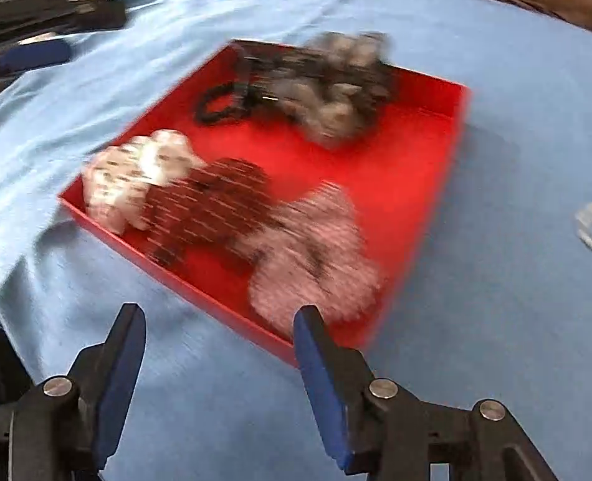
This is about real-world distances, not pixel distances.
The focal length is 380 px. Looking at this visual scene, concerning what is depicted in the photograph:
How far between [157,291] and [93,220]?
0.253ft

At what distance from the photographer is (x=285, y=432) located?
0.583 feet

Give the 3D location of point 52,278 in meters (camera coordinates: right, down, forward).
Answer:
(-0.173, 0.031, 0.235)

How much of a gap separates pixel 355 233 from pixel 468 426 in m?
0.137

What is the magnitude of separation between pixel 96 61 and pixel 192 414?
48.7 cm

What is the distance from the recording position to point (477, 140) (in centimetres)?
27.0

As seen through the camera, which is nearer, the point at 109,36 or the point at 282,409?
the point at 282,409

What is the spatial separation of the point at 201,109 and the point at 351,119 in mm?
142

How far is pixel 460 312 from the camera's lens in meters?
0.202

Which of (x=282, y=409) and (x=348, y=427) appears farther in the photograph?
(x=282, y=409)

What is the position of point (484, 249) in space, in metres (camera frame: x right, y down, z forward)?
(0.120, 0.007, 0.221)

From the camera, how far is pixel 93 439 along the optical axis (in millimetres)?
58

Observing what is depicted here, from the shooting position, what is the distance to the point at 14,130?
1.241ft

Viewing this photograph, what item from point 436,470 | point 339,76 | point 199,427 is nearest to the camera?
point 436,470

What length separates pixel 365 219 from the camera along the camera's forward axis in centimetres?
24.2

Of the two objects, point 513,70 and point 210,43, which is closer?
point 513,70

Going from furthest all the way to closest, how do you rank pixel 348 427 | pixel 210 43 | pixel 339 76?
pixel 210 43, pixel 339 76, pixel 348 427

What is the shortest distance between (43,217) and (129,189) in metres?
0.117

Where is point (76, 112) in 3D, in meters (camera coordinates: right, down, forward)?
(-0.246, -0.147, 0.367)

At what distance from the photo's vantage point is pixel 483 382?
0.580ft

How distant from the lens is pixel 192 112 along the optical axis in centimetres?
32.3

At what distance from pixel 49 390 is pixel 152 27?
55.0 cm

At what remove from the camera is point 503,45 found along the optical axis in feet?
1.105
